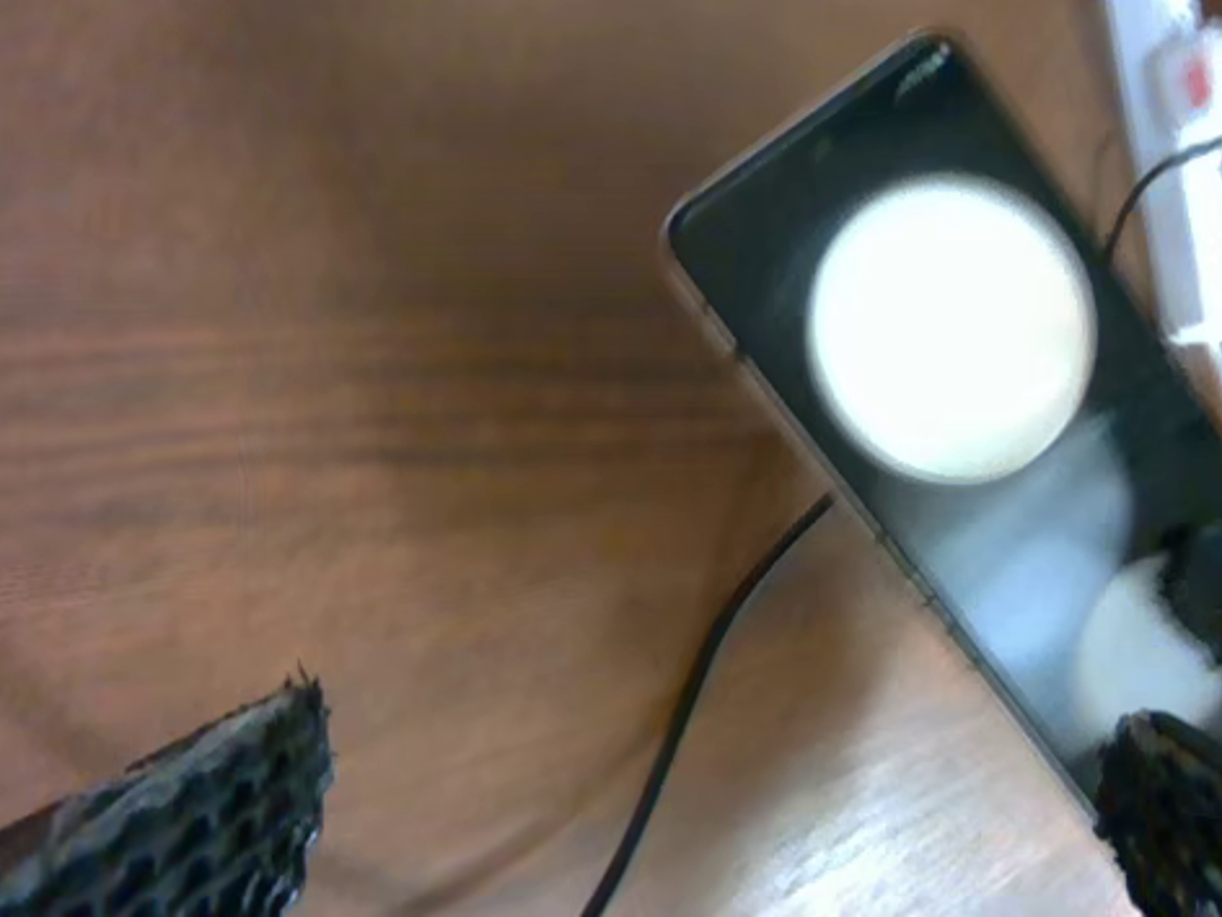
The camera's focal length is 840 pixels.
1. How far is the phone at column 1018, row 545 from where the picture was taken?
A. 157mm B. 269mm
A
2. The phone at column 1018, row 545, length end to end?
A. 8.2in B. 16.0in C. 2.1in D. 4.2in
D
